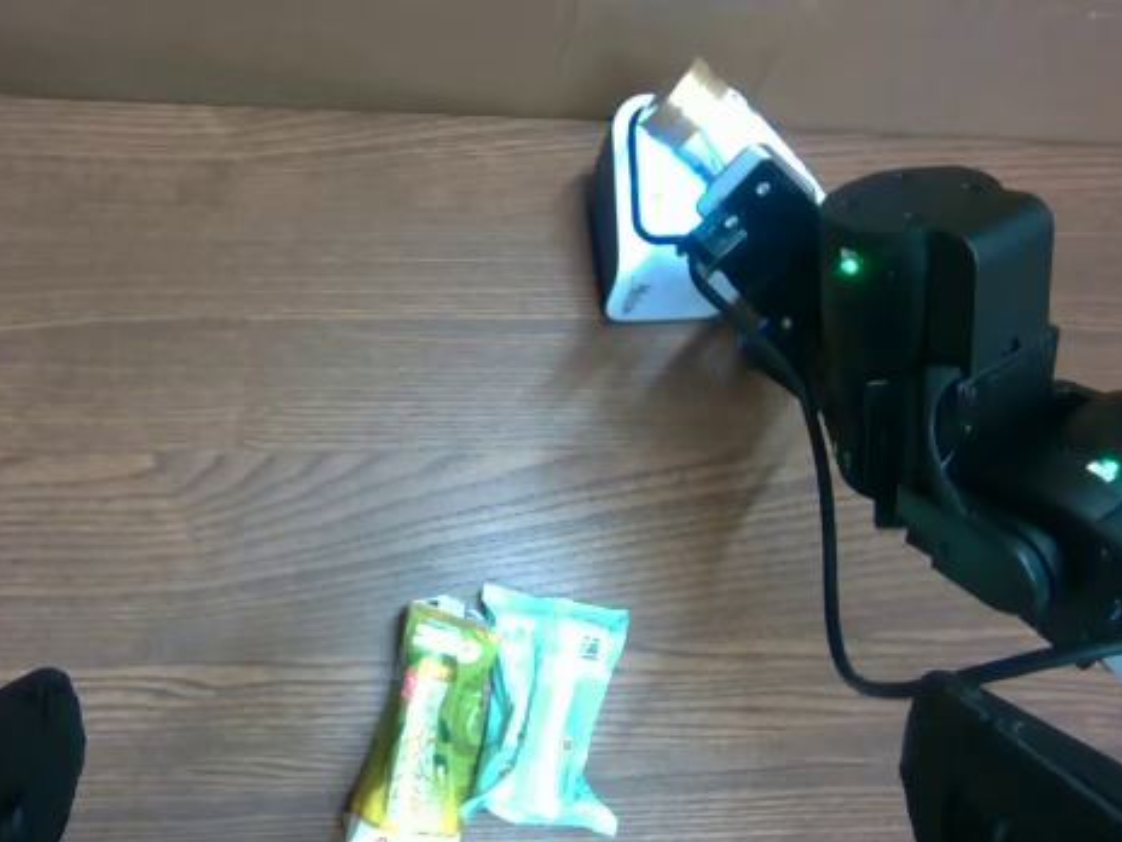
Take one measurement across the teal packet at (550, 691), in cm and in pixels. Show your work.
Actual span ≈ 12.2 cm
Endpoints: (538, 824), (559, 598)
Span in the image = √((559 − 538)² + (824 − 598)²) = 227 px
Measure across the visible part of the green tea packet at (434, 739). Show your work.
Actual span ≈ 5.4 cm
Endpoints: (380, 726), (479, 751)
Span in the image = √((479 − 380)² + (751 − 726)²) = 102 px
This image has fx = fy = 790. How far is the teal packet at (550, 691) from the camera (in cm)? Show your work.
Distance from the camera = focal length × actual span / span in the image = 790 × 12.2 / 227 = 42.5 cm
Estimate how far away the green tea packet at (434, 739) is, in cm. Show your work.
Distance from the camera = focal length × actual span / span in the image = 790 × 5.4 / 102 = 41.8 cm
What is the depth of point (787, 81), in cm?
55.6
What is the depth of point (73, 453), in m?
0.464
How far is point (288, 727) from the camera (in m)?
0.433
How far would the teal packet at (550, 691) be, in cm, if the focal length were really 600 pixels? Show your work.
Distance from the camera = focal length × actual span / span in the image = 600 × 12.2 / 227 = 32.2 cm
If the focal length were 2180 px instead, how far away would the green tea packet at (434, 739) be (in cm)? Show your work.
Distance from the camera = focal length × actual span / span in the image = 2180 × 5.4 / 102 = 115.4 cm
